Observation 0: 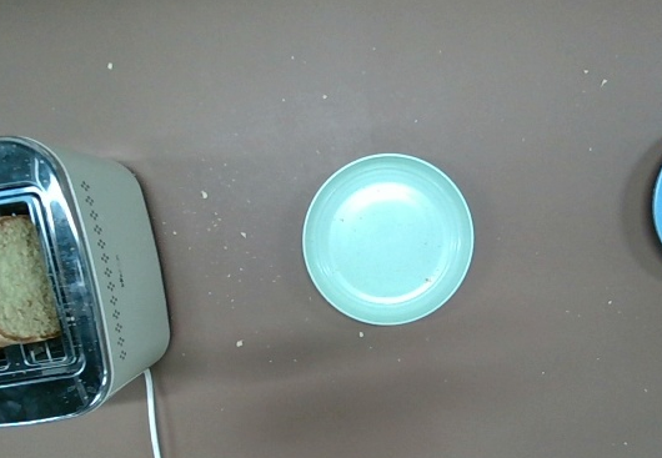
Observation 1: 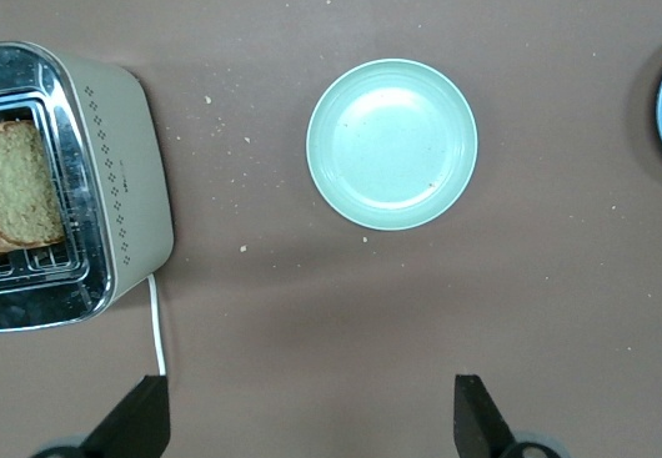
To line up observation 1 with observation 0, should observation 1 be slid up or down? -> down
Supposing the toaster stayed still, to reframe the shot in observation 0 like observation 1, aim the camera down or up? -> down
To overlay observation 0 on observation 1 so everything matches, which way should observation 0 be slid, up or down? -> up
